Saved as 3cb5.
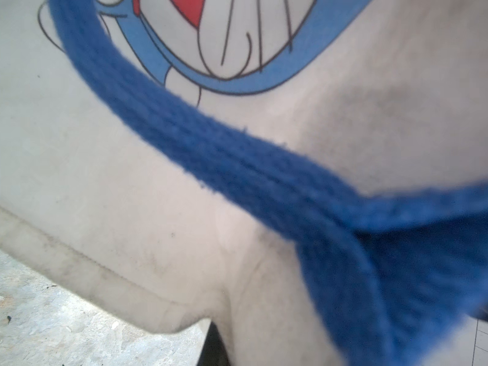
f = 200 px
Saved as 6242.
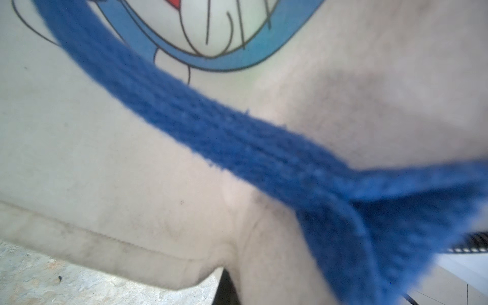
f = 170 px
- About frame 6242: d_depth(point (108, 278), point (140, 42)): 0.132 m
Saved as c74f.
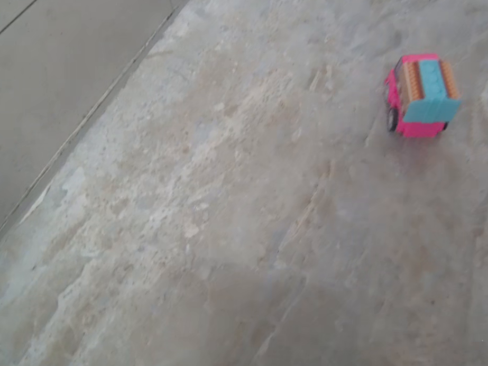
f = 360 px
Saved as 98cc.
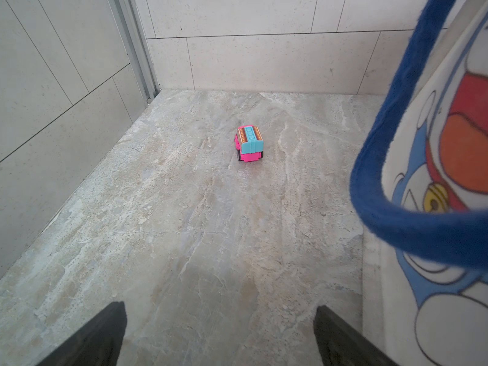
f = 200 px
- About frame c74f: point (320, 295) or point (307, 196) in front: point (320, 295)
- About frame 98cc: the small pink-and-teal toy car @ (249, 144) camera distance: 0.229 m
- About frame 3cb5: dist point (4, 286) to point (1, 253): 0.032 m
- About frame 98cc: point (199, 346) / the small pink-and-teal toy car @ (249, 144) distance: 0.176 m
